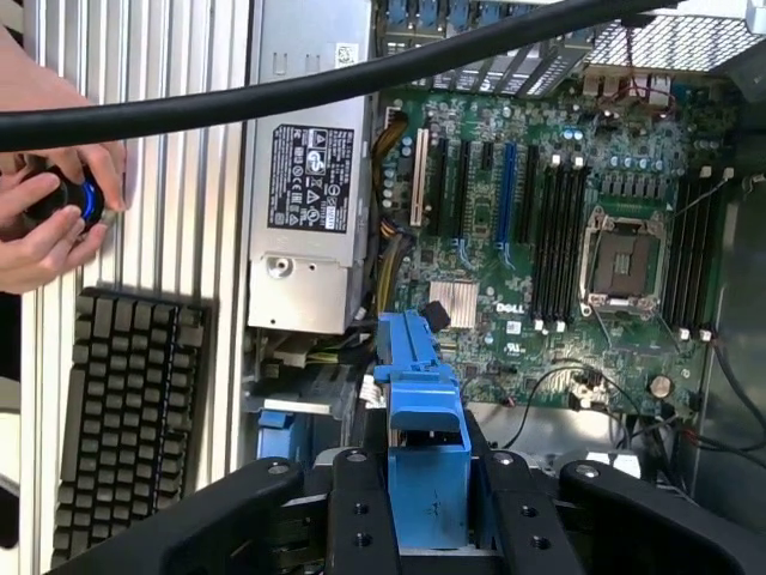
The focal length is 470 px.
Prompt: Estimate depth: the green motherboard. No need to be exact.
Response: ~440 millimetres

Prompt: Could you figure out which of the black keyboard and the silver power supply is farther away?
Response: The black keyboard

